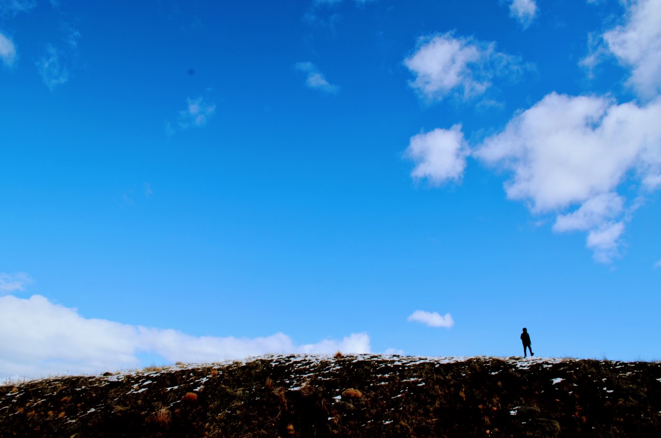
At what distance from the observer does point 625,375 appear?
628 inches

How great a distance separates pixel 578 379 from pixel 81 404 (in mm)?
22718

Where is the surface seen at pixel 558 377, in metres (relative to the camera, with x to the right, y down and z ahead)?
(10.00, 6.96, 16.48)

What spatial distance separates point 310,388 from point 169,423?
6177 mm

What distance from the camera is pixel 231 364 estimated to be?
75.4 feet

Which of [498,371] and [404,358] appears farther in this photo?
[404,358]

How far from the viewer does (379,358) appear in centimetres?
2230

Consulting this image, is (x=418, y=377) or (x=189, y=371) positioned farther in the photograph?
(x=189, y=371)

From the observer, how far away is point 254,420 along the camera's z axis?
1553cm

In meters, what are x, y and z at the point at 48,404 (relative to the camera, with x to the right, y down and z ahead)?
(-13.79, 9.09, 18.34)

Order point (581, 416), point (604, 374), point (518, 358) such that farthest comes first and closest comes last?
1. point (518, 358)
2. point (604, 374)
3. point (581, 416)

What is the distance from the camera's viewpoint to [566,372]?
1680 cm

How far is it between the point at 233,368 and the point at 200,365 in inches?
123

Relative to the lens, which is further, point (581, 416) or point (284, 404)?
point (284, 404)

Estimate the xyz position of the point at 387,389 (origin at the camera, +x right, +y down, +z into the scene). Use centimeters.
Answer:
(259, 778, 1712)

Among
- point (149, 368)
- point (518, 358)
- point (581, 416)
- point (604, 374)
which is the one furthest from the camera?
point (149, 368)

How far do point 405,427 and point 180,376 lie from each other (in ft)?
43.1

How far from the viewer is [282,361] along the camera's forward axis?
23.1 m

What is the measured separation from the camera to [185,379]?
20328 mm

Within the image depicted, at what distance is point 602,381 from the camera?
51.1 feet

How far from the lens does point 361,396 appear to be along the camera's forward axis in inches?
653

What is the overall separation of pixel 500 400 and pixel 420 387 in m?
3.42

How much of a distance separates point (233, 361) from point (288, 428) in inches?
409
